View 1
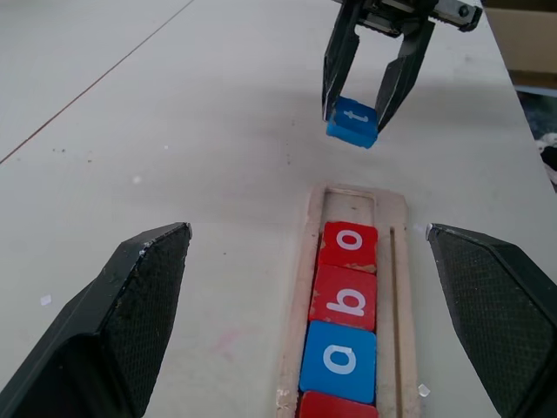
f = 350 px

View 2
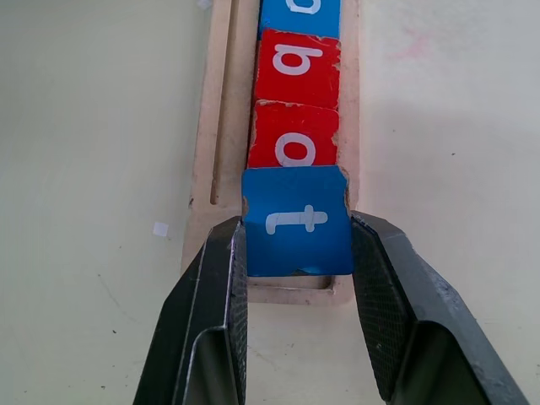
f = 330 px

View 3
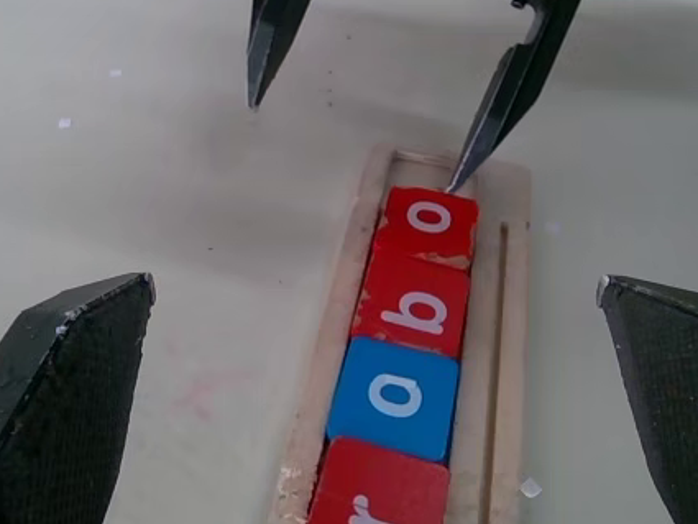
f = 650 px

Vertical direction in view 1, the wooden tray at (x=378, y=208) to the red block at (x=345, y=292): down.
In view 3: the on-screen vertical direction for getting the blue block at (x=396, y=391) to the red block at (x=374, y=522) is down
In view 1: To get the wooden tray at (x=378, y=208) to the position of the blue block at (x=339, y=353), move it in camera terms 1.4 inches left, 2.6 inches down and 2.5 inches back.
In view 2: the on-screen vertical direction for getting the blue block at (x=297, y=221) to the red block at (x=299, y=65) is up
